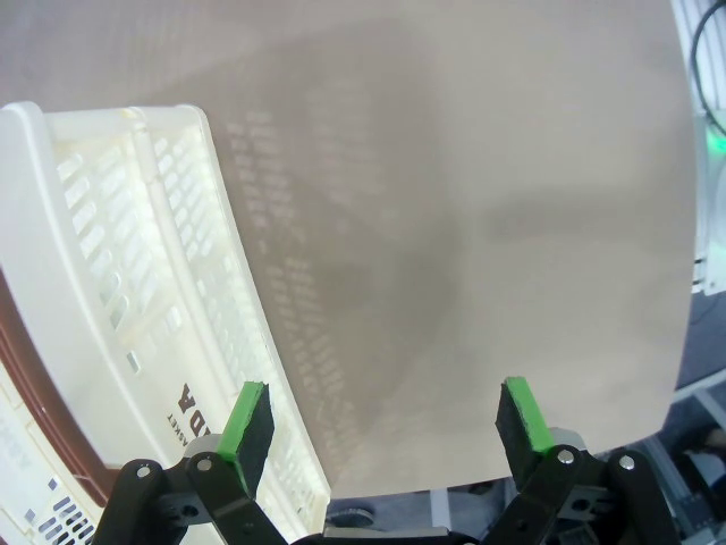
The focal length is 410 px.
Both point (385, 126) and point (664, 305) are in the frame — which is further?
point (664, 305)

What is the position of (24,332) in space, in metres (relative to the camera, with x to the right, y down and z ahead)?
(-0.104, 0.016, 0.096)

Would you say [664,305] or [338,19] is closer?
[338,19]

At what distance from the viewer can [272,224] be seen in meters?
0.284

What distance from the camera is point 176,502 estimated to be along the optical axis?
0.086m

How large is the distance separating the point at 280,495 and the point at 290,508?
0.021m

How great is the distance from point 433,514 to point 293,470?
111.0 cm

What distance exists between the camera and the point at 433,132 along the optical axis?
254 mm

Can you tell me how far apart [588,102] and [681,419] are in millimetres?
1870

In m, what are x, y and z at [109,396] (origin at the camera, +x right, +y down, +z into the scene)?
(-0.095, 0.044, 0.131)

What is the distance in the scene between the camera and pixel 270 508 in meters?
0.254

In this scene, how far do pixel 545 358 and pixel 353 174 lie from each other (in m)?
0.209

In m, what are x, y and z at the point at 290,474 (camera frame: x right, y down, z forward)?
(-0.057, 0.157, 0.305)

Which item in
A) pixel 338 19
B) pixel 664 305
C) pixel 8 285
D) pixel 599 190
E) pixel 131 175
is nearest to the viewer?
pixel 8 285

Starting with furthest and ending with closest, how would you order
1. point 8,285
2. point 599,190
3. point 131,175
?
point 599,190 > point 131,175 > point 8,285

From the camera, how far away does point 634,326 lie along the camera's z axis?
0.295m

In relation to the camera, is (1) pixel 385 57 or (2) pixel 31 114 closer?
(2) pixel 31 114

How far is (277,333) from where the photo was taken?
0.316 metres

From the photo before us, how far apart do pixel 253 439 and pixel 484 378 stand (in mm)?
249

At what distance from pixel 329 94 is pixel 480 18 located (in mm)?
113

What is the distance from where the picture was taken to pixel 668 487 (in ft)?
3.133

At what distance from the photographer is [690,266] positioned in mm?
271

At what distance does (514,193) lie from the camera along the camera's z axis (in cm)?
26.4
